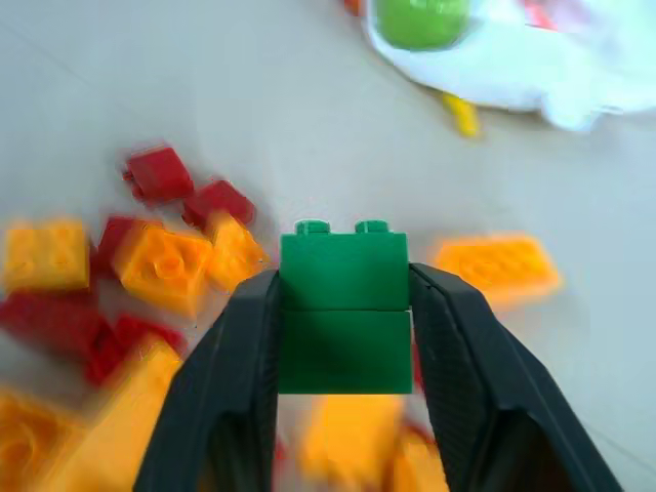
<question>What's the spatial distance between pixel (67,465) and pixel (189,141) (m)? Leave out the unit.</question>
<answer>0.18</answer>
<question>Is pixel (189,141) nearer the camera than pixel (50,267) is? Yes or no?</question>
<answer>No.</answer>
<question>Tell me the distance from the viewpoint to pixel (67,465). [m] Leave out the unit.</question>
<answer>0.12</answer>
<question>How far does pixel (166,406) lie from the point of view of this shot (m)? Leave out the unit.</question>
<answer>0.06</answer>
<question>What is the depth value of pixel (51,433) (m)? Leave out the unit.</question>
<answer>0.14</answer>
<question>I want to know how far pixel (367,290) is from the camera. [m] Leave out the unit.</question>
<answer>0.10</answer>
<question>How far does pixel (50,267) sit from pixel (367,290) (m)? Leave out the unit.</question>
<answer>0.14</answer>
